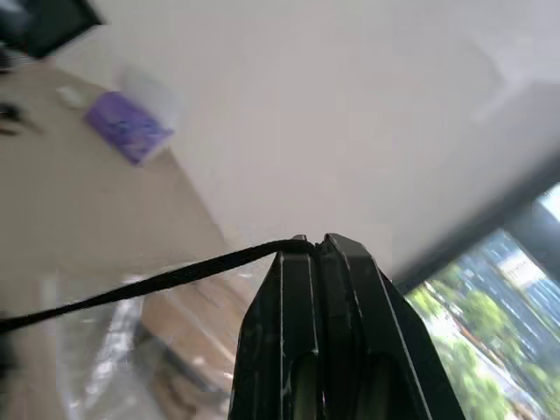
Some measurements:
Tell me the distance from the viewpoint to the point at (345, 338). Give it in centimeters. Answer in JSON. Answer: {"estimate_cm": 6.2}
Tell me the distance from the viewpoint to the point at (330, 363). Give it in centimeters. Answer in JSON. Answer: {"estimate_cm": 6.1}
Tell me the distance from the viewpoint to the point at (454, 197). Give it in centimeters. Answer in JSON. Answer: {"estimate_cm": 86.1}
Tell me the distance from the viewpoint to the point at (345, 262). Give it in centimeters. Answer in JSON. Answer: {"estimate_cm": 7.5}
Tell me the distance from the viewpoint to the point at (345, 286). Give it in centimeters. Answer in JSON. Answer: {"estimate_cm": 6.9}
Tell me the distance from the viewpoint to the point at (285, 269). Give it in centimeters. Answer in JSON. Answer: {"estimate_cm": 7.6}
